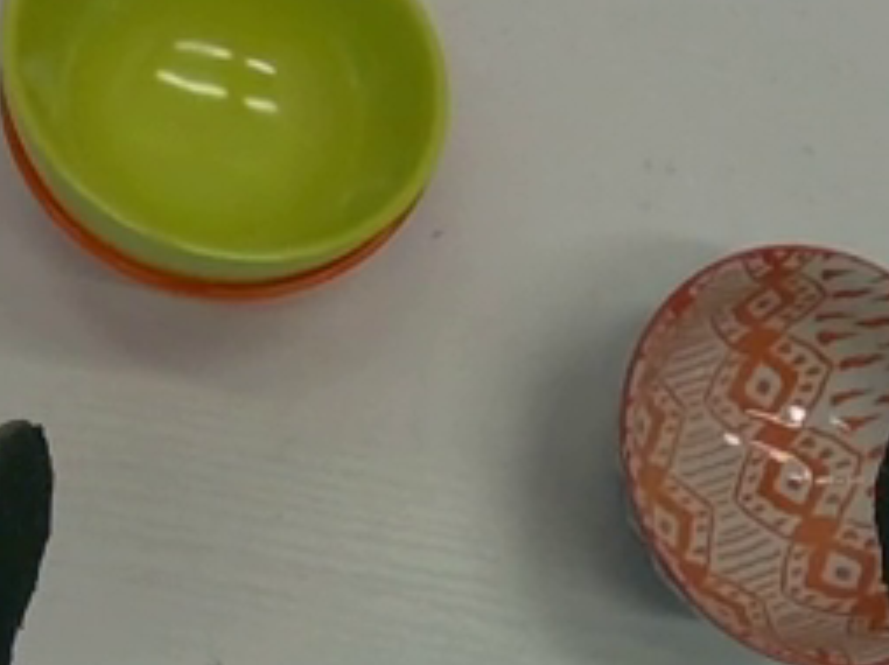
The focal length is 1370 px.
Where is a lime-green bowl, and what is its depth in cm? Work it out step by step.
Pixel: (225, 71)
Edges: (1, 78), (442, 78)
Apparent size = 442 - 1 = 441 px
Real size ≈ 11.0 cm
Depth = focal length × real size / apparent size = 1370 × 11.0 / 441 = 34.2 cm
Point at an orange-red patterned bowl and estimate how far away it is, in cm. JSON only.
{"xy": [775, 372], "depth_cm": 41.5}
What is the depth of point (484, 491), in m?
0.392
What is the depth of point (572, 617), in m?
0.388
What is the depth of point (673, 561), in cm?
35.0
